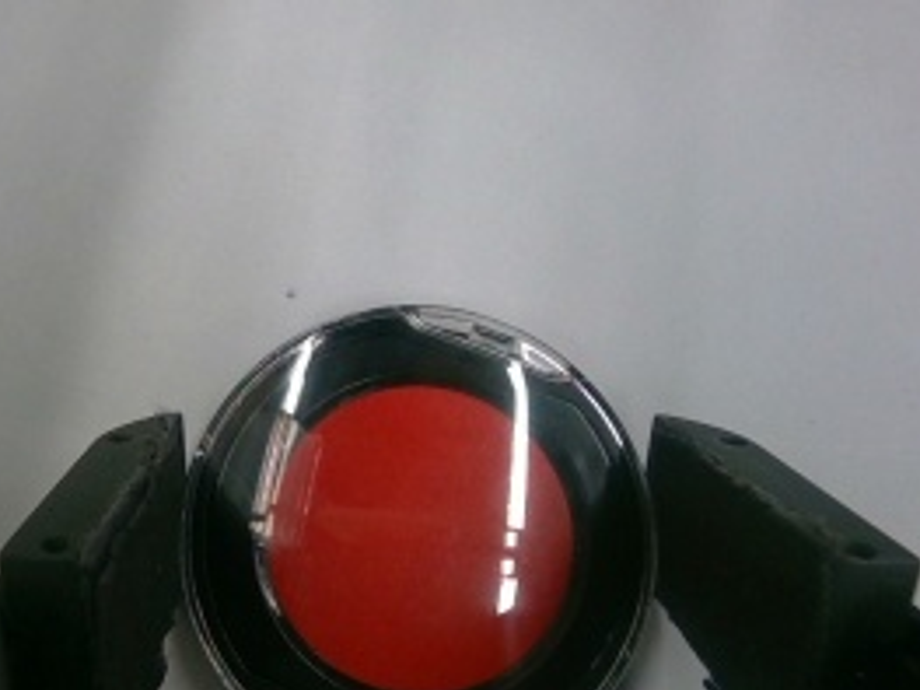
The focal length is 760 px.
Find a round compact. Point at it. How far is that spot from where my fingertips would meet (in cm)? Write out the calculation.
Where the fingertips would meet: pixel (414, 471), depth ≈ 11.4 cm
Round compact: pixel (418, 530), depth ≈ 8.8 cm
Ahead = object depth - fingertip depth = 8.8 - 11.4 = -2.6 cm
Right of the fingertips ≈ -0.2 cm
Down from the fingertips ≈ 0.5 cm
Straight-line distance = √(ahead² + right² + down²) = √((-2.6)² + (-0.2)² + 0.5²) = 2.7 cm
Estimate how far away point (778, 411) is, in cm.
11.4
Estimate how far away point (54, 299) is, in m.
0.12
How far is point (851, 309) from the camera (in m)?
0.12
